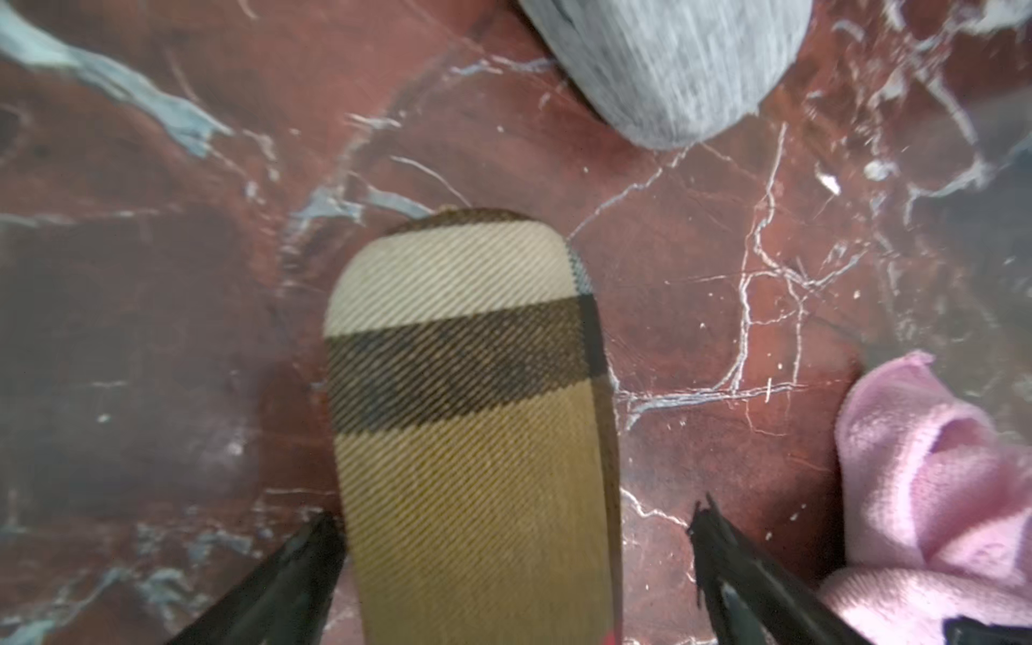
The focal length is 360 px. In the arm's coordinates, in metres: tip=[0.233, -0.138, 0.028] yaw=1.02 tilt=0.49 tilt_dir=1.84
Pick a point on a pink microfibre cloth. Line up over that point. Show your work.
Pink microfibre cloth: at (937, 487)
Where the gripper would land: (495, 487)
Offset right in the image ≈ 0.163 m
Offset up in the image ≈ -0.013 m
Image right, in the arm's axes = (cos(yaw), sin(yaw)) = (cos(1.02), sin(1.02)) = (0.523, 0.852)
Image up, in the arm's axes = (-sin(yaw), cos(yaw)) = (-0.852, 0.523)
Move = offset right × image right + offset up × image up = 0.163 × (0.523, 0.852) + (-0.013) × (-0.852, 0.523) = (0.096, 0.132) m
Target = tip + move = (0.233, -0.138) + (0.096, 0.132) = (0.329, -0.006) m
Distance to move = √(0.096² + 0.132²) = 0.163 m
Already lined up (within 0.02 m)? 0.163 ≥ 0.02, so no
